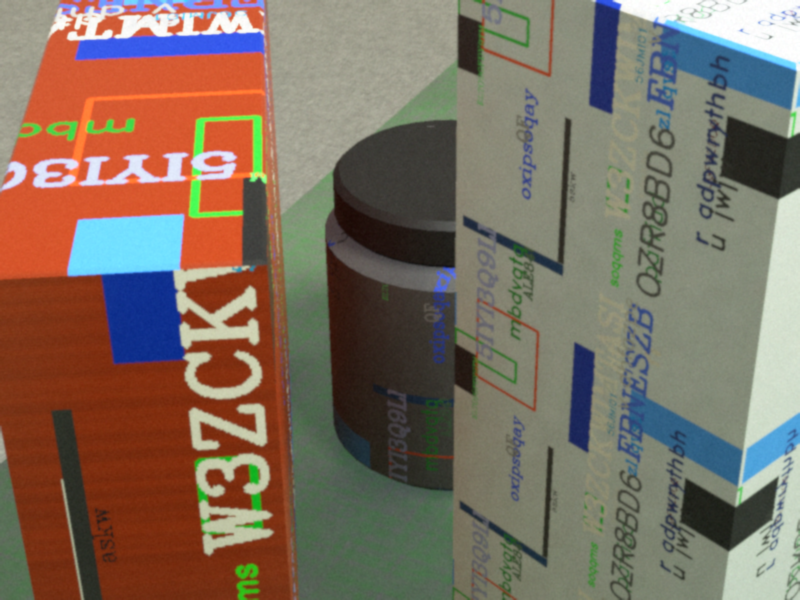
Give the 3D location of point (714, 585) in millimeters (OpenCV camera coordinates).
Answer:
(56, 51, 263)

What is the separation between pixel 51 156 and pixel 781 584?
0.555ft

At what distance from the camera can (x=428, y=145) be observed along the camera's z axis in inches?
17.60

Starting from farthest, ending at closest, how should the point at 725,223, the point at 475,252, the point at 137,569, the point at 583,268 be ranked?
the point at 137,569, the point at 475,252, the point at 583,268, the point at 725,223

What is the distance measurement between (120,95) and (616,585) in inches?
6.01

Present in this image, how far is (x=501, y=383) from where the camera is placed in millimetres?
288

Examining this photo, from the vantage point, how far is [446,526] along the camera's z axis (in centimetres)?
44.5

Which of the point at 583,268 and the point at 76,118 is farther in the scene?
the point at 76,118

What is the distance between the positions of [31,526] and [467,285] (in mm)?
100

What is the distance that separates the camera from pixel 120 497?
0.29m

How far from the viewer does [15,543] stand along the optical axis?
0.44m

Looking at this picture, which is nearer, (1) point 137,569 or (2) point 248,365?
(2) point 248,365

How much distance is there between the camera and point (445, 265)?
41.2 cm

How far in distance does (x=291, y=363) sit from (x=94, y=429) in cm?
23.8

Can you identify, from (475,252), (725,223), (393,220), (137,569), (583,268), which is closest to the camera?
(725,223)

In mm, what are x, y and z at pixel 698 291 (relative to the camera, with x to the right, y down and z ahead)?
(49, -1, 239)

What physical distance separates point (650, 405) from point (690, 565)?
0.104ft

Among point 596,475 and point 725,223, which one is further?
point 596,475

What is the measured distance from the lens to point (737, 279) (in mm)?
231

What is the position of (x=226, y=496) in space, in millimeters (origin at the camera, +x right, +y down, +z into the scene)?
(-35, 39, 294)

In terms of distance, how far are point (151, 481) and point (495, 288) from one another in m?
0.08

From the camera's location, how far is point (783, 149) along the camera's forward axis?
215mm

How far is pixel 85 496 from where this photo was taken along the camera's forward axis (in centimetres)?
29.1
